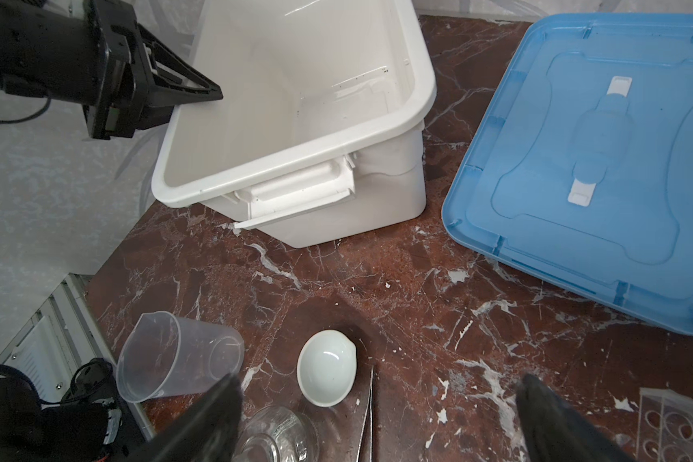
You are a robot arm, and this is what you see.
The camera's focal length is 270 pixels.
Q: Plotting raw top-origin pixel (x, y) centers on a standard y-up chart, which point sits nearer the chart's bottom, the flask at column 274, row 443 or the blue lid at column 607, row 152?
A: the blue lid
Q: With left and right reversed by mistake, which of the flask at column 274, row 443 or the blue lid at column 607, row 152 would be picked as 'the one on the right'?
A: the flask
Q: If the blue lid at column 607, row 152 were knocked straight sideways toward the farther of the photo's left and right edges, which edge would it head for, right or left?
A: left
